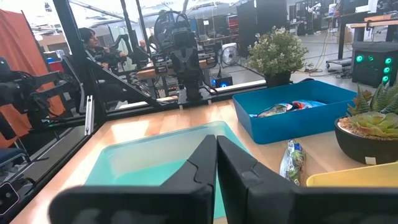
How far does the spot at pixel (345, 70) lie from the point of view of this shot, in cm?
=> Roughly 333.7 cm.
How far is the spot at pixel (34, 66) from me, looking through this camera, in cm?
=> Roughly 241.8 cm.
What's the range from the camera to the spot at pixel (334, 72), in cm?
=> Roughly 347.3 cm.
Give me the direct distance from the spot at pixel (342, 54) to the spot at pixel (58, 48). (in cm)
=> Roughly 477.1 cm.
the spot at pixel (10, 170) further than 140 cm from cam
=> Yes.
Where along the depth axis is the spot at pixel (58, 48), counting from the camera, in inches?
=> Roughly 124.5 in.
